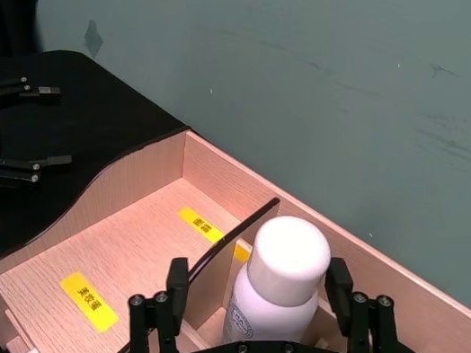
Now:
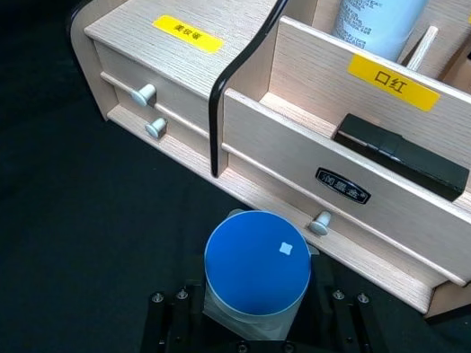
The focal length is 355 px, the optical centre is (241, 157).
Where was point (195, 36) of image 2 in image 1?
[94, 305]
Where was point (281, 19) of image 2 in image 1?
hidden
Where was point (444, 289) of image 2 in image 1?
out of view
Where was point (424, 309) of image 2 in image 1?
out of view
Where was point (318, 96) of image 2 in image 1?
out of view
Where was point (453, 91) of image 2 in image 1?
out of view
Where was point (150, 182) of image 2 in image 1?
out of view
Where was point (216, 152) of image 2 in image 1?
out of view
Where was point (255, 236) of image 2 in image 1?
out of view
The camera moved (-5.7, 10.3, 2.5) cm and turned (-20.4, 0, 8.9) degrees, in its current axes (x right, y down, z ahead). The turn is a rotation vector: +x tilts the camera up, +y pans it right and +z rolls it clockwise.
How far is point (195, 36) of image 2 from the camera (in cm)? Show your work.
In image 1: (94, 305)
Lens distortion: small
Without the rotation = (94, 305) rotated by (20.4, 0, -8.9) degrees = (120, 190)
Disparity in y = 190 − 36 = 154 px
Pixels from centre = 190 − 157 = 33 px
Depth = (focal length × move down − pixels from centre × move ahead) ÷ disparity = (355 × 10.3 − 33 × 2.5) ÷ 154 = (3656.5 − 82.5) ÷ 154 = 3574 ÷ 154 = 23.2 cm
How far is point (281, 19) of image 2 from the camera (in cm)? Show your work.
In image 1: hidden, so can't triangulate
Depth ≈ 20.7 cm
